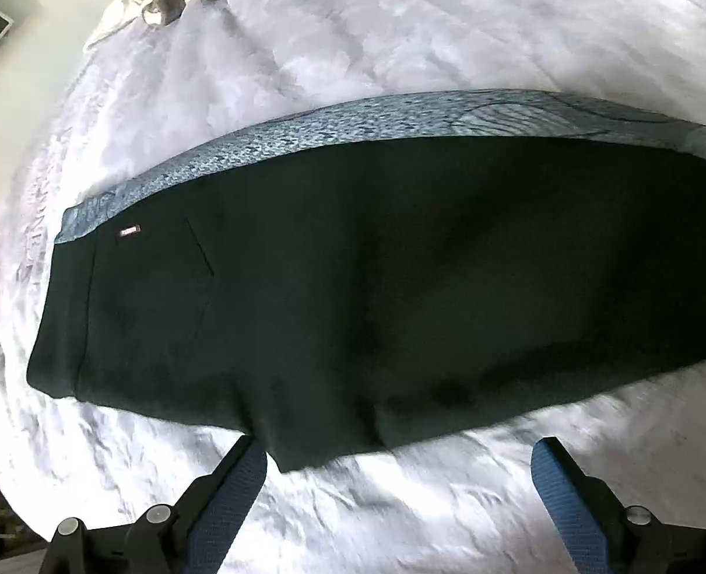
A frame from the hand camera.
**At which pixel can you see the small red label, and how far away, in cm?**
130,230, 22.0 cm

**Estimate the distance between the camera and the blue-grey patterned cloth @ 394,116. Use cm. Leave out the unit.**
18.0

**How far is it from the surface at 229,154 over to the surface at 274,144 (cm)? Leave out the unit.**
3.2

**The surface at 264,166 is how far from the camera (cm)? Leave out the unit.**
19.5

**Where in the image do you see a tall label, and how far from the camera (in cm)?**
no tall label visible

